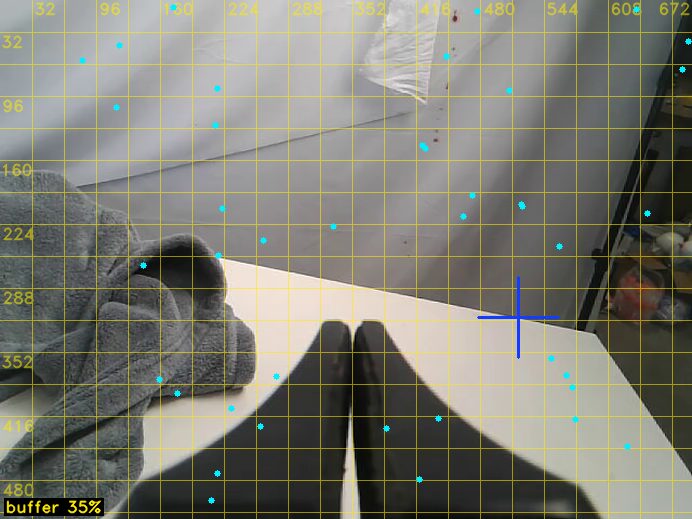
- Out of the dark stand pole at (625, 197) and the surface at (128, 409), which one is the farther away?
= dark stand pole at (625, 197)
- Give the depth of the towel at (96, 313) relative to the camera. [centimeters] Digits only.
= 44.5
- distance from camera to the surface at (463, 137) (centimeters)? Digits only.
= 117.9
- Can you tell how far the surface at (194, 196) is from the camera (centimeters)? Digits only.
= 121.5
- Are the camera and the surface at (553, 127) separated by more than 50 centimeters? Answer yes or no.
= yes
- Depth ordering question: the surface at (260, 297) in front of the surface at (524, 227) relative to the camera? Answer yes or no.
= yes
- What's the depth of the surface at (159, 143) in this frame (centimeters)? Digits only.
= 117.7
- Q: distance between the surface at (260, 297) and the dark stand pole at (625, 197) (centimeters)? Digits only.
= 92.6
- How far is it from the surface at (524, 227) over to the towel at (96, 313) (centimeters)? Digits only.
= 100.9
